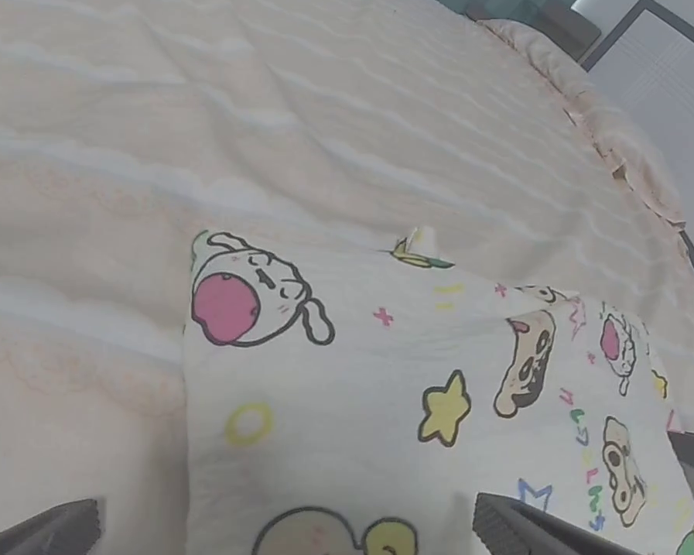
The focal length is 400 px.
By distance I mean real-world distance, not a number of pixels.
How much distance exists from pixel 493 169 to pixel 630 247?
11.61 inches

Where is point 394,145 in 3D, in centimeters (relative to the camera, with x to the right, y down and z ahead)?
(3.6, -9.5, 28.5)

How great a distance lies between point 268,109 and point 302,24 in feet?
0.648

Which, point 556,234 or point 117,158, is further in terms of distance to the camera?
point 556,234

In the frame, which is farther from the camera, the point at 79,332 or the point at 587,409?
the point at 587,409

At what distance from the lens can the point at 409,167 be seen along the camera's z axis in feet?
0.903

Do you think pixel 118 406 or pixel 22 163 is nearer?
pixel 118 406

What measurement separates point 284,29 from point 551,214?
30.4cm

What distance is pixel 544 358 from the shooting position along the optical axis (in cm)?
16.0

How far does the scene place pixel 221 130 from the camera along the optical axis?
0.193 m

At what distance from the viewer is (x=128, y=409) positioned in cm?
10.1

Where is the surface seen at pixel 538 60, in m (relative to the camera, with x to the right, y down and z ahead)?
(0.510, -0.562, 0.947)

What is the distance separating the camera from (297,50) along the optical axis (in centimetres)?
30.8

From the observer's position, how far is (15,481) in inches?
2.87

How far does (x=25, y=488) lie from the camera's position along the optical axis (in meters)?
0.073

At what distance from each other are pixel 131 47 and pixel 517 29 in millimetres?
1219

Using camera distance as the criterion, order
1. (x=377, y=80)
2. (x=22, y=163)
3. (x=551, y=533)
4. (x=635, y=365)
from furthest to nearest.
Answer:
(x=377, y=80) → (x=635, y=365) → (x=22, y=163) → (x=551, y=533)

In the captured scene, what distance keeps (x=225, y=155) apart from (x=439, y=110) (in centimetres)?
27.9

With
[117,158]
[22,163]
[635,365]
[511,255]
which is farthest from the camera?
[511,255]

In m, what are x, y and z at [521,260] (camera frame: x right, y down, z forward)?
(0.126, -0.013, 0.284)

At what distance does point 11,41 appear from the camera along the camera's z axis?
0.537 feet

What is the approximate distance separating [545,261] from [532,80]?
2.581 ft

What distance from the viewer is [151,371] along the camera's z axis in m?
0.110
